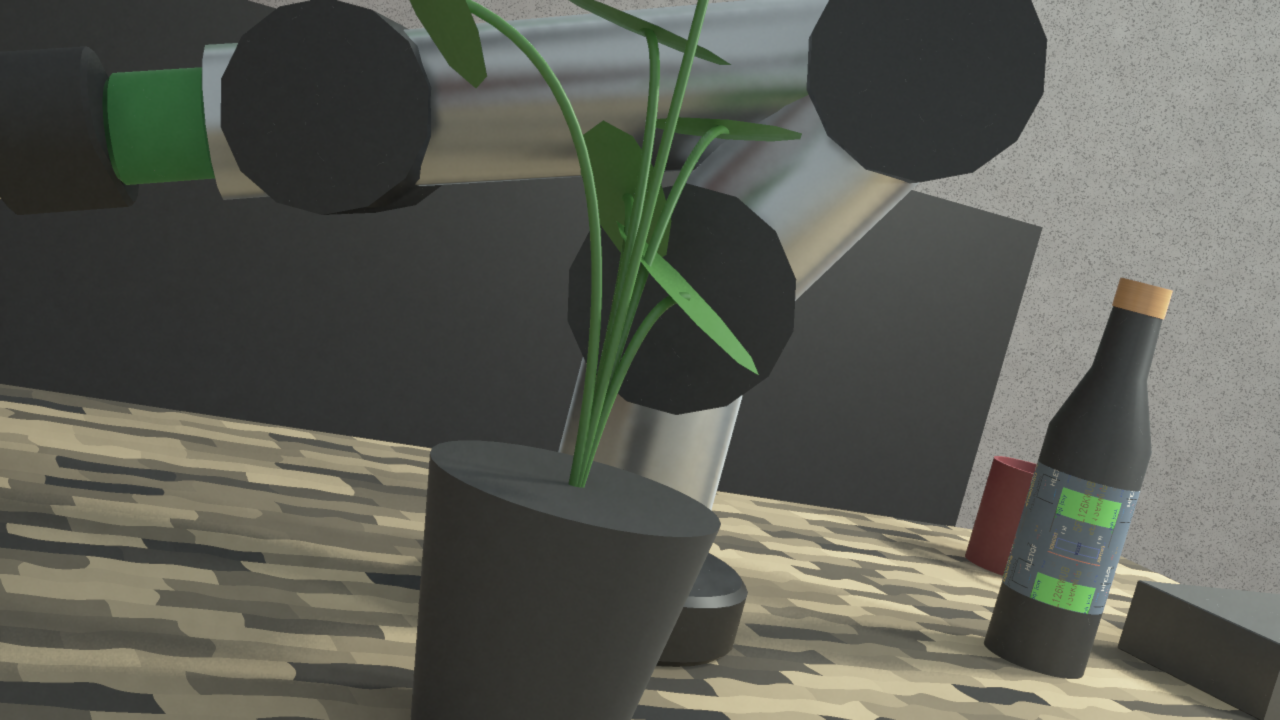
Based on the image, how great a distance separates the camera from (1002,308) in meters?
1.511

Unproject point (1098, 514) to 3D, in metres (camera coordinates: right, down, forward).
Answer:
(0.261, 0.088, 0.855)

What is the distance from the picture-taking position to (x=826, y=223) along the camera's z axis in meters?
0.697

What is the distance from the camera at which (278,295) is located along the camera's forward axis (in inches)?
46.58

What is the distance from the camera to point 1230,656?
0.912 meters

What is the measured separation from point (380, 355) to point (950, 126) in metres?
0.673

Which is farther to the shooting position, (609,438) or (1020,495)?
(1020,495)

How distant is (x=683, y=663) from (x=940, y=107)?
281mm

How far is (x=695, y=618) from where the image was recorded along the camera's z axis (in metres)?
0.701

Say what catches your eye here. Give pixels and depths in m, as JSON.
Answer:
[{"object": "bottle", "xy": [1082, 499], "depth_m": 0.856}]

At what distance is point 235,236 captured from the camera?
3.799 feet

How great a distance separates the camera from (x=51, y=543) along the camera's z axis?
652 mm

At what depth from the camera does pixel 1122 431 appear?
0.853 m

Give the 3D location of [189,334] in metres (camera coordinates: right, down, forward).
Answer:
(-0.347, -0.020, 1.159)

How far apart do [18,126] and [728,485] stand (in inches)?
32.41

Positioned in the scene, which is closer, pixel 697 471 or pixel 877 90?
pixel 877 90

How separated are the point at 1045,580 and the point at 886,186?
290mm

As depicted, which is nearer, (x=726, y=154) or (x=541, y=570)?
(x=541, y=570)
